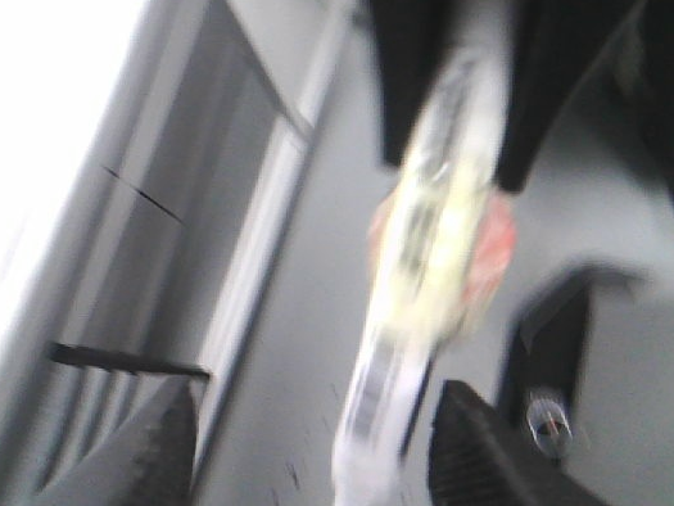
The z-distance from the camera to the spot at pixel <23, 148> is 12.2 inches.
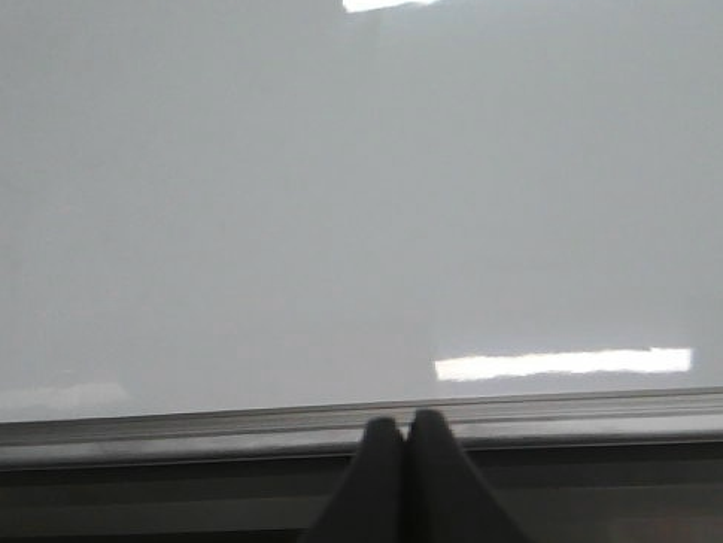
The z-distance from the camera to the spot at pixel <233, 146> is 14.1 inches.
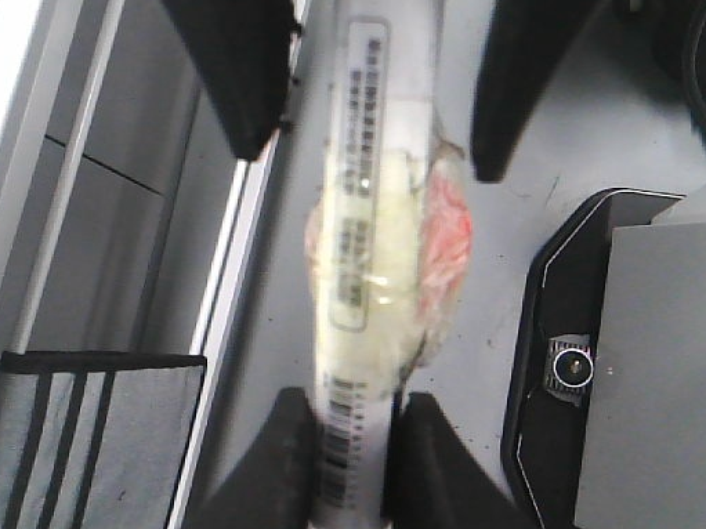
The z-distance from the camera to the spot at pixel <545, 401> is 35.4 inches.
